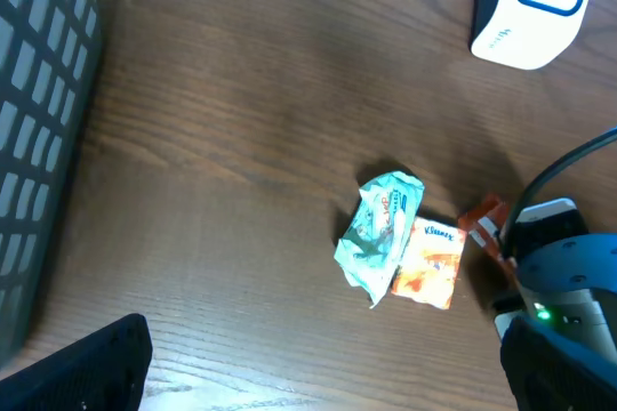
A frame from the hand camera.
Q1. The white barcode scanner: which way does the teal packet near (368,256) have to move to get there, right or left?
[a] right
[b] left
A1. [a]

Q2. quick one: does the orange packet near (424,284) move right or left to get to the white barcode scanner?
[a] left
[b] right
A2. [b]

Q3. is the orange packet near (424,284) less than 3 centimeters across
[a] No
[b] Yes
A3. [a]

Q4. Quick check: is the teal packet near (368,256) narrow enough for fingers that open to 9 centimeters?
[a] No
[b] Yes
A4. [b]

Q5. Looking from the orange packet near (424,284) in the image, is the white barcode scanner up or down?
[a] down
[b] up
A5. [b]

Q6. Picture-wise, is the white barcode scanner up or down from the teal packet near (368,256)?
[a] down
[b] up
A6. [b]

